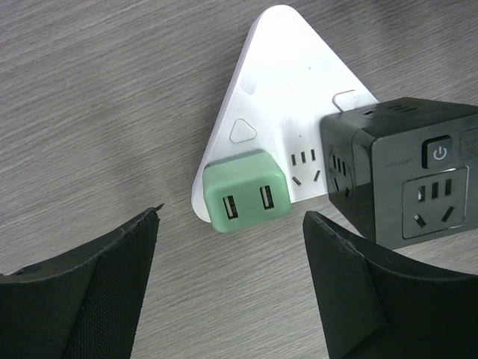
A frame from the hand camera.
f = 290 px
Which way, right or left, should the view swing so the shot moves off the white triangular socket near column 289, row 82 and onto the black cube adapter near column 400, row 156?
right
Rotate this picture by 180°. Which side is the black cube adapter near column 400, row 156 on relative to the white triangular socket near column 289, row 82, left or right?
left
